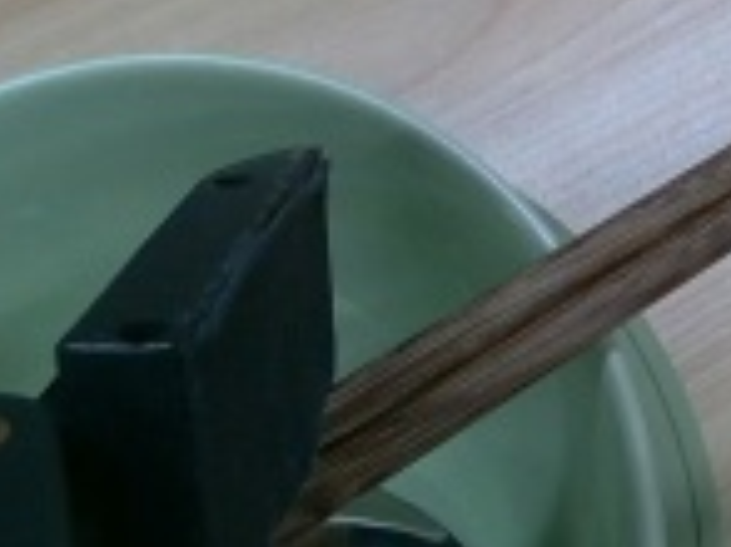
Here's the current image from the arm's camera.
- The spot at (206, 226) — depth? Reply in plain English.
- From the lens, the spot at (206, 226) is about 3.4 inches away.
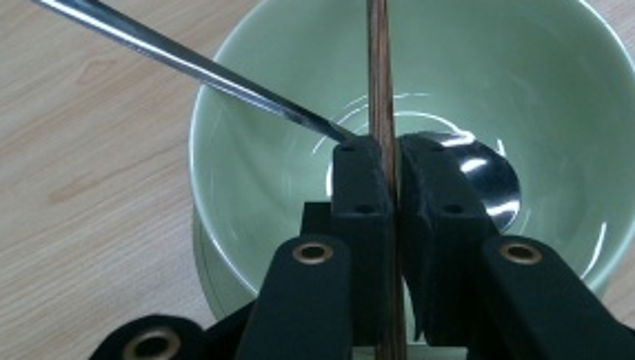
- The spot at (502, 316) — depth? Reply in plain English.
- From the lens, the spot at (502, 316) is about 2.5 inches away.
